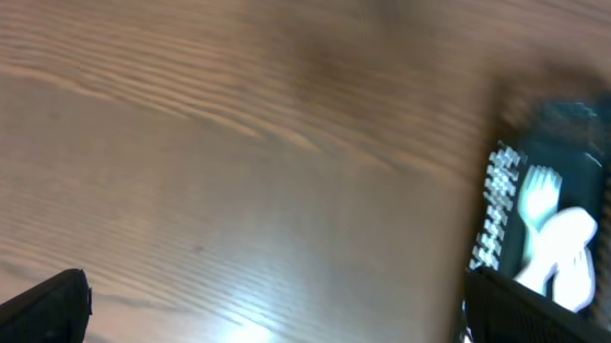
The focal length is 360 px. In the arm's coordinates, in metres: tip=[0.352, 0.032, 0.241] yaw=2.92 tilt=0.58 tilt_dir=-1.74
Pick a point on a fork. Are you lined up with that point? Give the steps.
Fork: pixel (538, 201)
Going straight down, the gripper lands at: (300, 226)
Gap right in the image ≈ 0.222 m
Gap up in the image ≈ 0.025 m
Image right, in the arm's axes = (cos(yaw), sin(yaw)) = (cos(2.92), sin(2.92)) = (-0.976, 0.220)
Image up, in the arm's axes = (-sin(yaw), cos(yaw)) = (-0.220, -0.976)
Move = gap right · image right + gap up · image up = 0.222 · (-0.976, 0.220) + 0.025 · (-0.220, -0.976) = (-0.222, 0.024) m
New position = tip + move = (0.352, 0.032) + (-0.222, 0.024) = (0.130, 0.056) m
Length of the move = √((-0.222)² + 0.024²) = 0.223 m
Lined up (within 0.02 m)? 0.223 ≥ 0.02, so no
